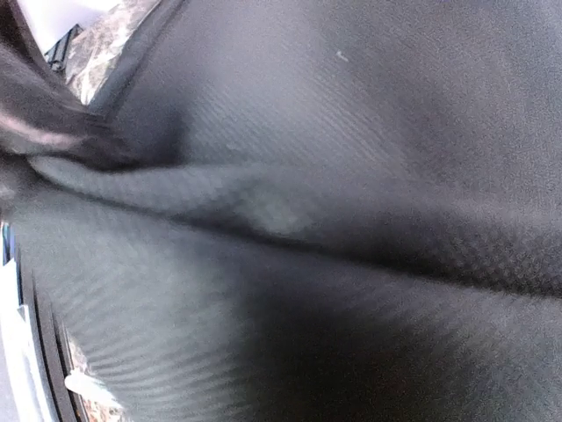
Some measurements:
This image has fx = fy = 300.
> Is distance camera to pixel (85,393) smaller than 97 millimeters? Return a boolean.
false
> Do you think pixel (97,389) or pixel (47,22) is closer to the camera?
pixel (97,389)
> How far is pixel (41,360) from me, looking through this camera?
183 millimeters
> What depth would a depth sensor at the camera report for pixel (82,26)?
355 millimeters
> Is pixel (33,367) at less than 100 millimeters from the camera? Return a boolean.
false
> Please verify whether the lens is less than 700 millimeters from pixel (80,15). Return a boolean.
true
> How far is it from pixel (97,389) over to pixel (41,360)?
87 millimeters
